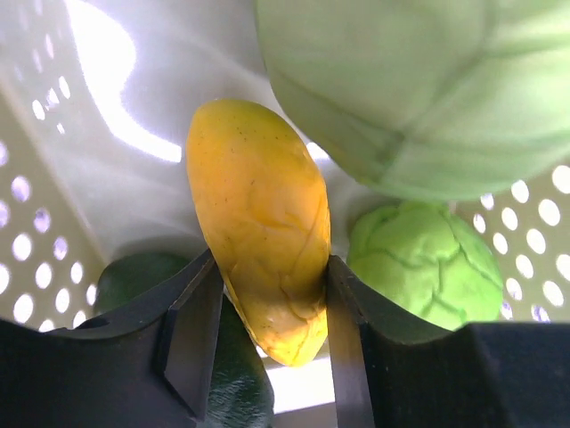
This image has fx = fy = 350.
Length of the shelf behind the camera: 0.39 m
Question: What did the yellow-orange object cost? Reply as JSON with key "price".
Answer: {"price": "can't tell from the photo"}

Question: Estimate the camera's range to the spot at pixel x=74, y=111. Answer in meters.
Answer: 0.135

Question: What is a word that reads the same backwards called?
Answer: It is called a palindrome.

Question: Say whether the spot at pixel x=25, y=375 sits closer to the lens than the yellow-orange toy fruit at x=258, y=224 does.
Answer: yes

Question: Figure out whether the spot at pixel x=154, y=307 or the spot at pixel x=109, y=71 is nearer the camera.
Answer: spot at pixel x=154, y=307

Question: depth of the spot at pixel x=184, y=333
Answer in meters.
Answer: 0.092

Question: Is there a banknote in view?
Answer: No, there's no banknote in view.

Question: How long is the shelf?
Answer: 0.39 m

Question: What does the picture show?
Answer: Dark gripper fingers are around a yellow-orange, fruit-like object in a light container with perforated sides, with green vegetable-like objects nearby.

